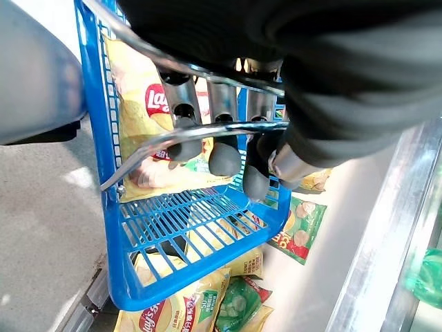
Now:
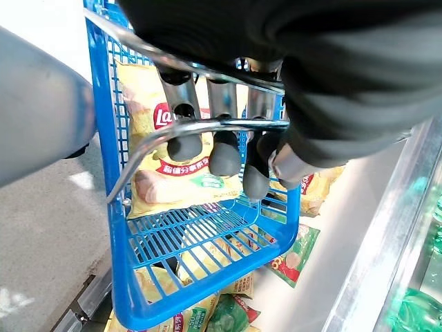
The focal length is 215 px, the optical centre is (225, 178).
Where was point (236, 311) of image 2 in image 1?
[248, 292]
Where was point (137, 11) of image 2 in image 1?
on the gripper
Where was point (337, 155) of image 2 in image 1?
on the gripper
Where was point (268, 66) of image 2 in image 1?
on the gripper
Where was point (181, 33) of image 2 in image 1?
on the gripper
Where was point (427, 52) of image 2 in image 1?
on the gripper
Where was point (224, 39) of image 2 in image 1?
on the gripper
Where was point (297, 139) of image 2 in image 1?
on the gripper
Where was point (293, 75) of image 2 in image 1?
on the gripper
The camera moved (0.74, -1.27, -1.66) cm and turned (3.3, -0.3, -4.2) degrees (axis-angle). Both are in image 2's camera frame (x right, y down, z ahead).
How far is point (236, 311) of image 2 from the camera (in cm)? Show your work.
In image 1: (248, 292)
Lens distortion: small
Corrected for the turn = (248, 292) rotated by (-3.3, 0.3, 4.2) degrees = (241, 310)
Shift in x = 241 - 236 = 5 px, too small to triangulate
Estimated depth ≈ 54.0 cm
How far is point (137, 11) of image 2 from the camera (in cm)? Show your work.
In image 1: it moves with the camera, so can't triangulate
Estimated depth ≈ 6.4 cm
